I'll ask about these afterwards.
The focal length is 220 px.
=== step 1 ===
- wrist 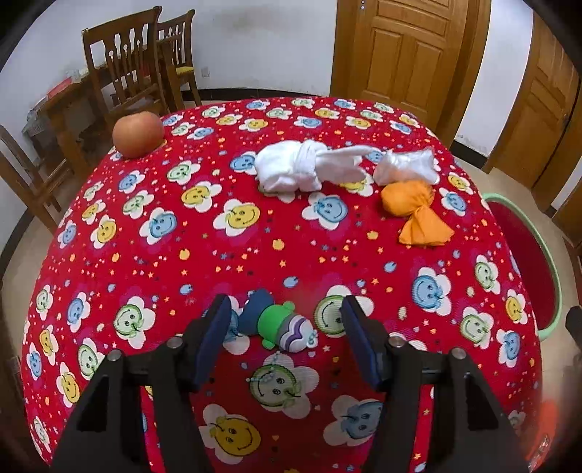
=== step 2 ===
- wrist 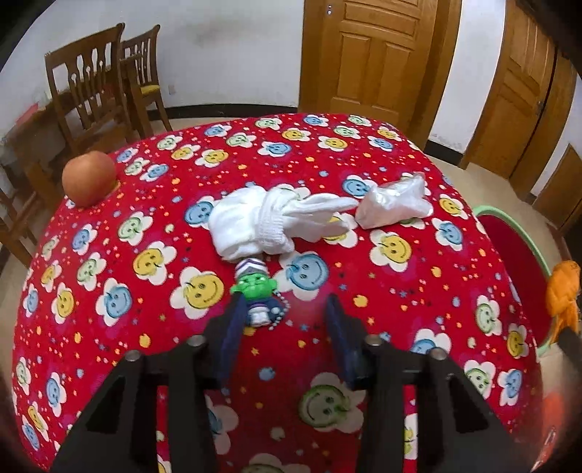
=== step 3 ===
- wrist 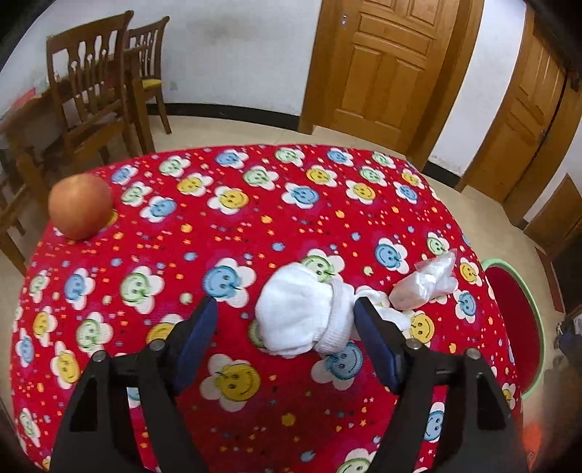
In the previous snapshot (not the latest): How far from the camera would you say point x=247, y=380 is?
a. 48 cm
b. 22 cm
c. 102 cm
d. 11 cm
d
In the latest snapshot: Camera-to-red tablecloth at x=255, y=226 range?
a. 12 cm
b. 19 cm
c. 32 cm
b
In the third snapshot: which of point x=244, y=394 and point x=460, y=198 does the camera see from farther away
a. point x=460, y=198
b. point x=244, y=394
a
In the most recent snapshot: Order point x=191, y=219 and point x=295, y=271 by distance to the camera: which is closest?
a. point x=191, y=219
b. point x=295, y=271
b
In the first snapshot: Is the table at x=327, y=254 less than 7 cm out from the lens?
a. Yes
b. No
b
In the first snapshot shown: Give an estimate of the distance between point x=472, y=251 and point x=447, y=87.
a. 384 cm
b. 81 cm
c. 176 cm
c
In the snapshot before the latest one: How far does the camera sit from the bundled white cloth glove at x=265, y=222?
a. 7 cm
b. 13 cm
b
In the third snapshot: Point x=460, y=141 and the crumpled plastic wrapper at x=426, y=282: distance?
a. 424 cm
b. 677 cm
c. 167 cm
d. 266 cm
c
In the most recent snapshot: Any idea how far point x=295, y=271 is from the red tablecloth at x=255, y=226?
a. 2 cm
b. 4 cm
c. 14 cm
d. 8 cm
d
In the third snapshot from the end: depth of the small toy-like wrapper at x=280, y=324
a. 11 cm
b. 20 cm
a
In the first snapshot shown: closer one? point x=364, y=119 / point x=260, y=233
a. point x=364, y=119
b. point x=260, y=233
b
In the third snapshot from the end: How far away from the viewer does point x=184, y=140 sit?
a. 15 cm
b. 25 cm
b
